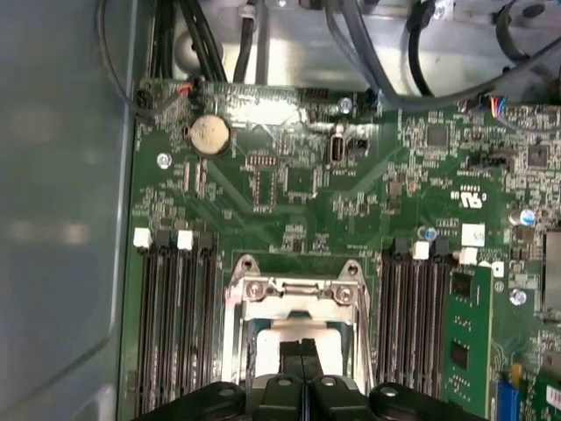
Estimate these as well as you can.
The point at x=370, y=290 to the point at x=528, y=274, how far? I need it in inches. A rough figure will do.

4 in.

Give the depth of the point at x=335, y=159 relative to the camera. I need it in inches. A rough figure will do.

7 in.

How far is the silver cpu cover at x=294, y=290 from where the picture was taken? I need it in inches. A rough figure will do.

7 in.

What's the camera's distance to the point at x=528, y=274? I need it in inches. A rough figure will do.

7 in.

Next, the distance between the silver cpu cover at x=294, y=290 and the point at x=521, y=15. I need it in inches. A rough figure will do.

8 in.

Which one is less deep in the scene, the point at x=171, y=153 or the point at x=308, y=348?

The point at x=308, y=348.

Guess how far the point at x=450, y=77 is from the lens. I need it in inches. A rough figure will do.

8 in.

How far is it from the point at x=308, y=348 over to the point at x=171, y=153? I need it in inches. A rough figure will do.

5 in.

